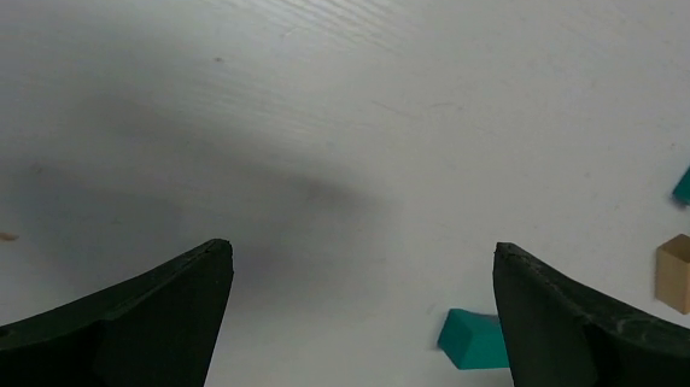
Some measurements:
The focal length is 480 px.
Which of the tan block at (684, 259) or the teal block at (471, 339) would a wiper moving downward from the image's top border reach sooner?
=> The tan block
If the photo were rotated 90 degrees counterclockwise, would the tan block at (684, 259) appear above or below the teal block at (471, 339)?
=> Above
If the two objects switched spots, which would shift left in the camera's view, the tan block at (684, 259) or the teal block at (471, 339)?
=> The tan block
